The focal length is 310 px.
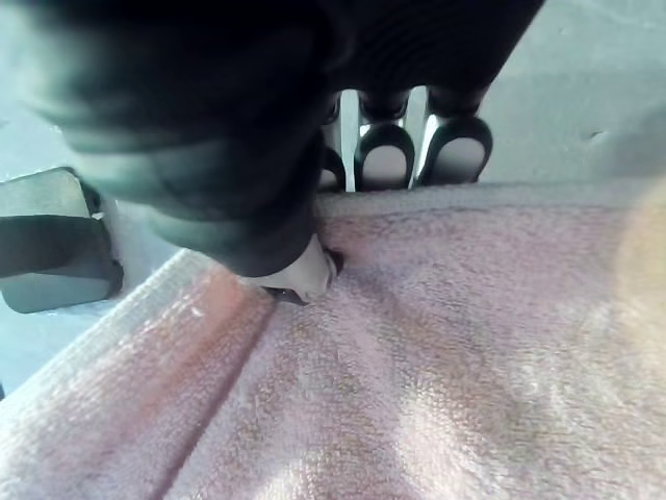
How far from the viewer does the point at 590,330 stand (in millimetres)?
110

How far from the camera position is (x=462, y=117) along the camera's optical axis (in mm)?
91

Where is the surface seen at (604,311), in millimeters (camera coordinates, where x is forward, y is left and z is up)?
(112, -100, -19)

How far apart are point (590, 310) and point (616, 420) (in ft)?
0.117

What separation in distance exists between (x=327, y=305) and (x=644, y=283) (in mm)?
118

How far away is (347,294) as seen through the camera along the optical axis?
0.103 meters

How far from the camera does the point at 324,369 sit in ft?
0.337

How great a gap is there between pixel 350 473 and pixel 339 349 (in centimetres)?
3.6

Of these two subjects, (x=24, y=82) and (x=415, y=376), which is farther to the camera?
(x=415, y=376)

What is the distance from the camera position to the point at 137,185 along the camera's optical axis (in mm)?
49

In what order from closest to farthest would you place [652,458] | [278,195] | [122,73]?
1. [122,73]
2. [278,195]
3. [652,458]

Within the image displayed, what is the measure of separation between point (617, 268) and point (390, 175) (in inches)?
3.68

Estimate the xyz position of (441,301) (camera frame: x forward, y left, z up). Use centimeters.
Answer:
(10.1, -3.8, -1.3)

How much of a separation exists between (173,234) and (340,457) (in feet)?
0.268

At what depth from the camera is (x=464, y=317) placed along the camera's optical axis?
101 millimetres

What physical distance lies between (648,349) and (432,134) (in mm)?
108

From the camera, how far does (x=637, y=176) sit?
0.119 metres

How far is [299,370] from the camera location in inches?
4.07

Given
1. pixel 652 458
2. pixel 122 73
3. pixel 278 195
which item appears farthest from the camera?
pixel 652 458

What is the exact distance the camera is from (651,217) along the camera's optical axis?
11.7 centimetres

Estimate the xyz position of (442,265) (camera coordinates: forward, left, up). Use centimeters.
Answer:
(10.2, -3.8, -0.2)

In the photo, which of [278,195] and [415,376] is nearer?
[278,195]

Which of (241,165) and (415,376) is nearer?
(241,165)
